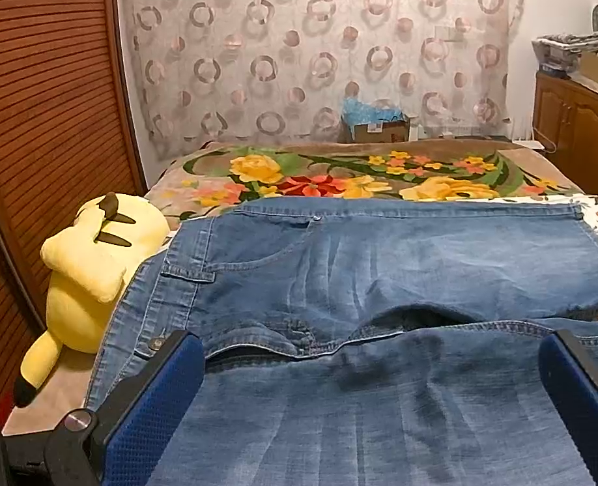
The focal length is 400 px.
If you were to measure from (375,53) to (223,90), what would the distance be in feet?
2.762

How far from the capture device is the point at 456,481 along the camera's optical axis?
0.649 ft

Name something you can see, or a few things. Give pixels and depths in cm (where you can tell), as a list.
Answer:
- denim shorts (381, 309)
- yellow plush toy (88, 270): 62.1 cm

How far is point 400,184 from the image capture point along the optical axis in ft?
3.945

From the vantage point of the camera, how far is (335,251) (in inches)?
16.64

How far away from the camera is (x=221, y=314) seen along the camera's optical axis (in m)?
0.362

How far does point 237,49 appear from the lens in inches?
76.99

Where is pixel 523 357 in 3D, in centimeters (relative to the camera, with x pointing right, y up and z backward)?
(15.3, -8.2, -24.2)

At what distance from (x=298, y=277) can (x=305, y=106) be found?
1.853 meters

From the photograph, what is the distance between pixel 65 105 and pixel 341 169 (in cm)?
88.9

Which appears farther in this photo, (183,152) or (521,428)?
(183,152)

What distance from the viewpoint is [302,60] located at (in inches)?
77.32

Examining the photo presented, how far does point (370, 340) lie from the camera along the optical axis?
0.910 feet

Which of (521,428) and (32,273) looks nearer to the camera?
(521,428)

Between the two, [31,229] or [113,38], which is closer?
[31,229]

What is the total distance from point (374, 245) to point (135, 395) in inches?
14.68

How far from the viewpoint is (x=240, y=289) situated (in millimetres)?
391

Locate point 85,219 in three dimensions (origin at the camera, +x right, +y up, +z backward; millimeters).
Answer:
(-425, 41, -716)
